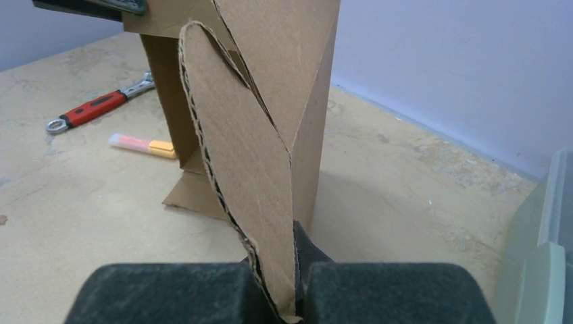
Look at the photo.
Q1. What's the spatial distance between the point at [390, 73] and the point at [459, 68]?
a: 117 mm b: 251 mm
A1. a: 117 mm

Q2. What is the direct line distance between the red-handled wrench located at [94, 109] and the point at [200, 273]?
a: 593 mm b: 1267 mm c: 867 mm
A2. a: 593 mm

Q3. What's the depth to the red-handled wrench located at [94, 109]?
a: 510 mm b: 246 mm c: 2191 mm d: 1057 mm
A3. a: 510 mm

